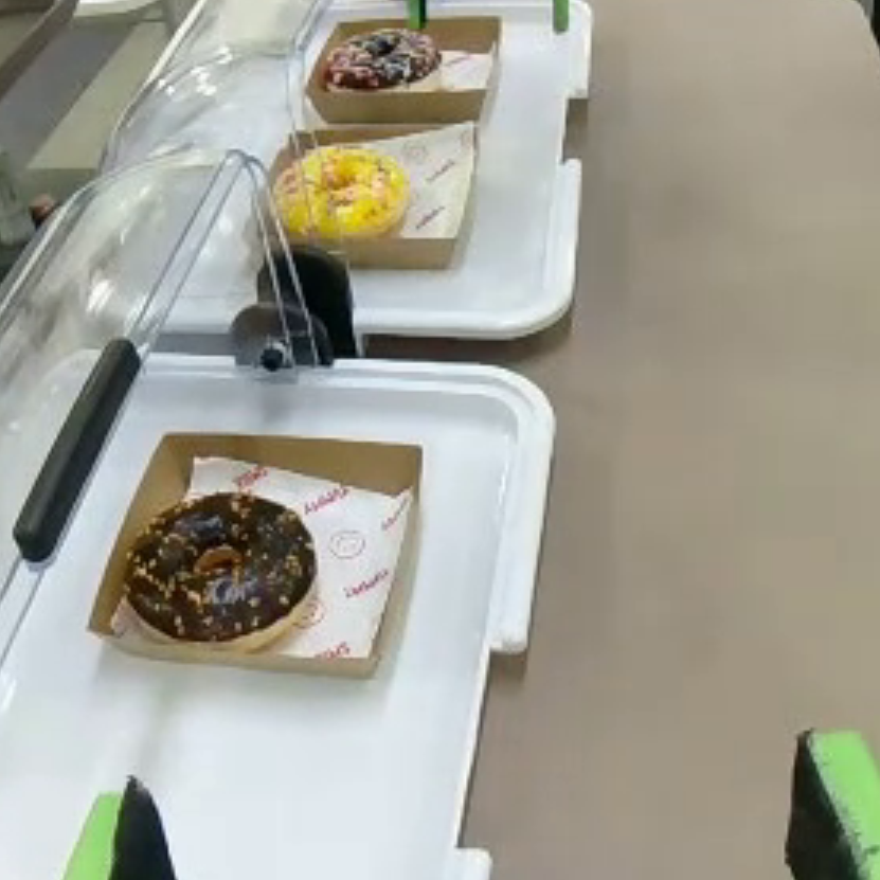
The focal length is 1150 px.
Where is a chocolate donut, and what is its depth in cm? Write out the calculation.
Position in the image: (220, 576)
Edges: (128, 556), (313, 582)
Size in the image = √((313 - 128)² + (582 - 556)²) = 187 px
Actual size ≈ 9.2 cm
Distance = focal length × actual size / size in the image = 1150 × 9.2 / 187 = 56.6 cm
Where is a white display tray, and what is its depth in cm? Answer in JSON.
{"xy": [509, 284], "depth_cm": 70.0}
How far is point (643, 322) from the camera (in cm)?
67.9
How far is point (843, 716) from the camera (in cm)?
48.7
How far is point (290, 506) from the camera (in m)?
0.58
